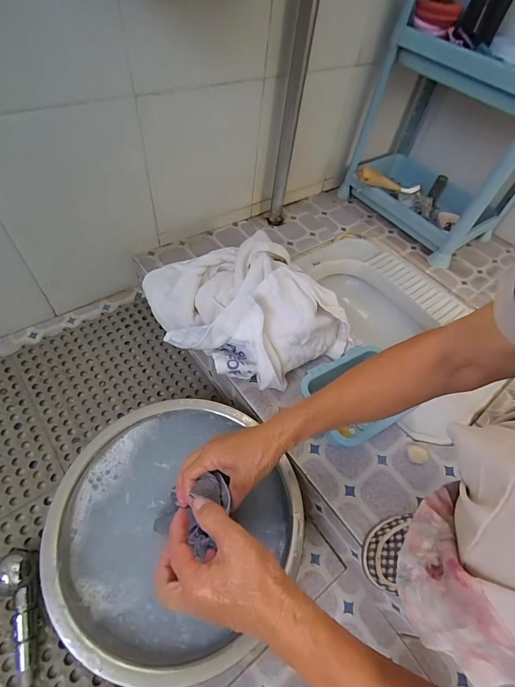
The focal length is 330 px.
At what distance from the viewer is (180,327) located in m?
0.590

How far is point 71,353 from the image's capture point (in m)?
0.679

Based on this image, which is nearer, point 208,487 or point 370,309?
point 208,487

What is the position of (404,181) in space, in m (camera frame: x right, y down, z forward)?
(0.469, -0.517, 1.067)

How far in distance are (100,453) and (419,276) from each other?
2.521ft

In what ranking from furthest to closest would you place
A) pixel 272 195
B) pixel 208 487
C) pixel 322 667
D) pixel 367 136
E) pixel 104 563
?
pixel 367 136, pixel 272 195, pixel 104 563, pixel 208 487, pixel 322 667

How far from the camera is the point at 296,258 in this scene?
2.629ft

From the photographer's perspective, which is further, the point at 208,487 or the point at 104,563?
the point at 104,563

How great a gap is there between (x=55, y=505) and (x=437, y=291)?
83.5 centimetres

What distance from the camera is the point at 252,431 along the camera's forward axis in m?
0.393

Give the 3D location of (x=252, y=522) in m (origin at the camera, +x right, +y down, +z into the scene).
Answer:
(-0.006, 0.249, 0.466)

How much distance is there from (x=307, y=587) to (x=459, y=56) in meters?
0.956

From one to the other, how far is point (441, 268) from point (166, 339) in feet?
2.253

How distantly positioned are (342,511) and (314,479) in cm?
5.5

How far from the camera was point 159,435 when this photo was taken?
51.4 centimetres

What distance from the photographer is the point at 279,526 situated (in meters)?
0.462

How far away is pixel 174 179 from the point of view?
74.4 centimetres

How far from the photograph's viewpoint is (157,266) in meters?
0.715

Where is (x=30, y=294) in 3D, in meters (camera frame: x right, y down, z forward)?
(-0.468, -0.100, 0.689)

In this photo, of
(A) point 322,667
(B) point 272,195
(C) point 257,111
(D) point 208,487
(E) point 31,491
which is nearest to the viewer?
(A) point 322,667

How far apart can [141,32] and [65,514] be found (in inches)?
25.74

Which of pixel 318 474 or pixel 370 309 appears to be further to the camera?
pixel 370 309

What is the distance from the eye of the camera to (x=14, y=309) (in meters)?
0.696
